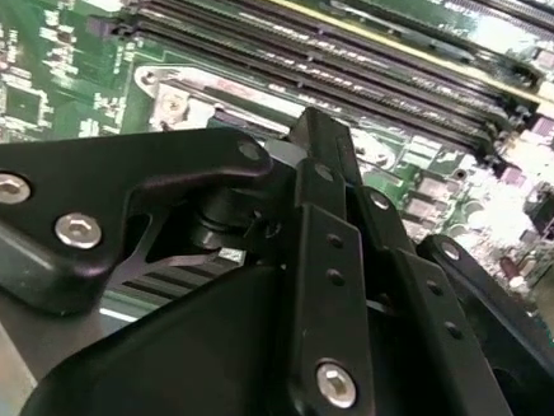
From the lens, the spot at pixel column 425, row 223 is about 8.3 inches away.
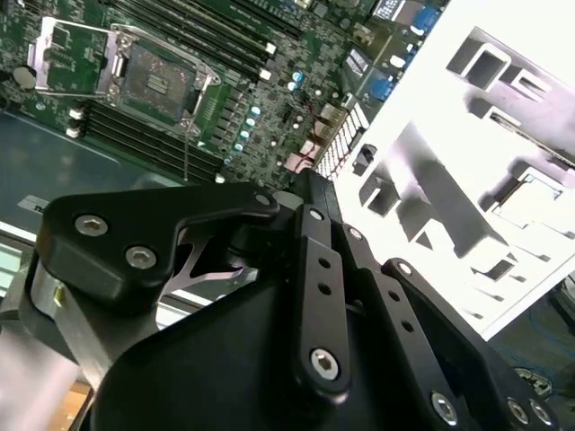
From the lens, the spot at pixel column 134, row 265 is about 2.9 inches away.
